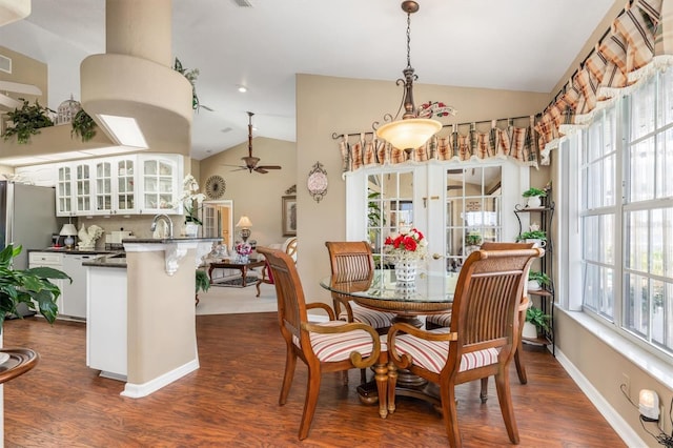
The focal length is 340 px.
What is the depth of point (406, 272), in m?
2.422
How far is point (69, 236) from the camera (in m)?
5.055
